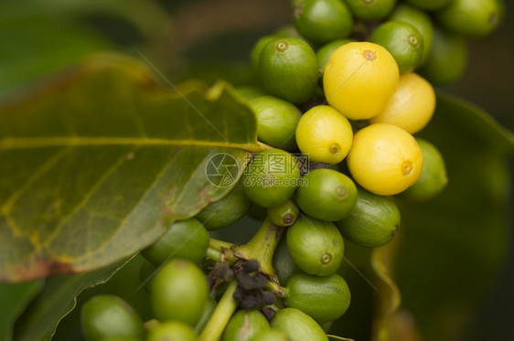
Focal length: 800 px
depth at the yellow coffee berry seen at (385, 159): 139 millimeters
gripper opening for the yellow coffee berry seen at (385, 159): 13 millimeters
